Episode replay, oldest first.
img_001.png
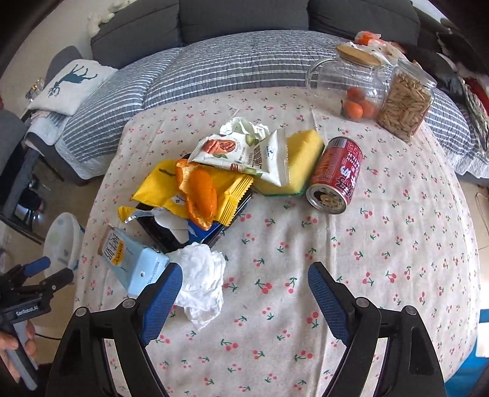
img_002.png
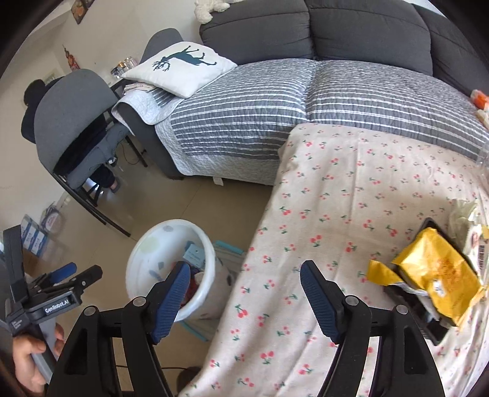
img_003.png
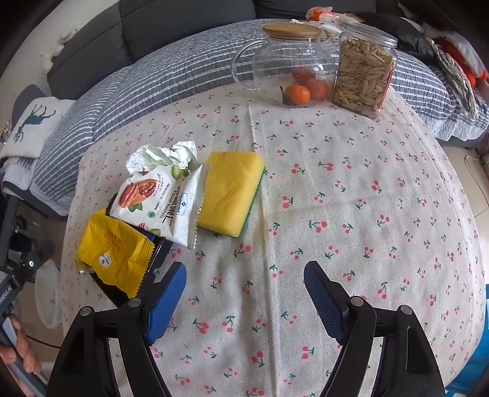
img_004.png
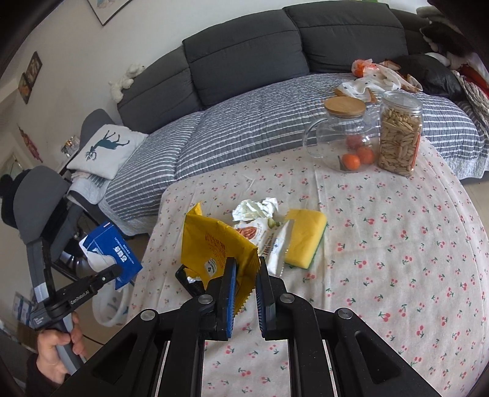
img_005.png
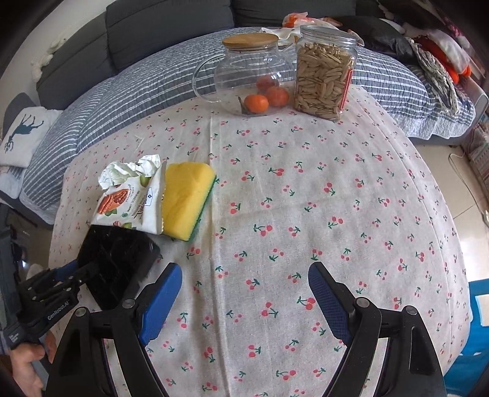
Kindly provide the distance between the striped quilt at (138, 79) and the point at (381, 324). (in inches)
23.6
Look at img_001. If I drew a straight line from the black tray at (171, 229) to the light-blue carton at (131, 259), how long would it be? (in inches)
2.4
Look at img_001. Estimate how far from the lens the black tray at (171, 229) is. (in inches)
7.9
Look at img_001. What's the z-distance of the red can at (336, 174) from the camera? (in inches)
6.8
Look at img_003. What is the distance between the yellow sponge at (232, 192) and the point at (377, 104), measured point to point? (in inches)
10.3
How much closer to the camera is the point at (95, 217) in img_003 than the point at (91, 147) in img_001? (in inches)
12.8
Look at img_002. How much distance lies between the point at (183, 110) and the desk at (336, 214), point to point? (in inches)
21.6
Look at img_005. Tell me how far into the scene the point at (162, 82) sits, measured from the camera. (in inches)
12.1
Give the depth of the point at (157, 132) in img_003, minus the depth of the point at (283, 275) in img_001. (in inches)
3.8
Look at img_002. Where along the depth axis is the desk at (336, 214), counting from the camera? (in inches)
9.2
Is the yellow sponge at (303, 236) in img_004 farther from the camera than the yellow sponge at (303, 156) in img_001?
Yes.
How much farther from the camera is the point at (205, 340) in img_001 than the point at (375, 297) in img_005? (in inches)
0.9
